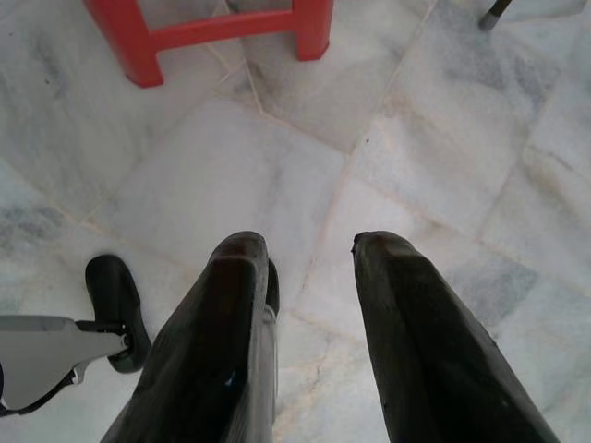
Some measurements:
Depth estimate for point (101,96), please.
60.7 cm
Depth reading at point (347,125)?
63.4 cm
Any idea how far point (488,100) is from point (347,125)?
25.4 cm
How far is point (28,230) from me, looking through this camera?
60.7 cm
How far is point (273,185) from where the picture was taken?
62.8 cm
